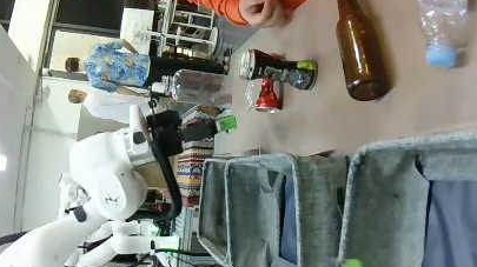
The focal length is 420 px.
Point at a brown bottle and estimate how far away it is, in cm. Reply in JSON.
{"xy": [368, 80], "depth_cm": 50.2}
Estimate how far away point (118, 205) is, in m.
0.771
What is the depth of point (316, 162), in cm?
53.0
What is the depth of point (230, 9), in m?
0.876
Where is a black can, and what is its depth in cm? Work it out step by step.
Pixel: (259, 65)
Edge pixels: (240, 62), (315, 76)
Apparent size = √((315 - 240)² + (76 - 62)²) = 76 px
Real size ≈ 13.3 cm
Distance from the camera = focal length · real size / apparent size = 420 · 13.3 / 76 = 73.5 cm
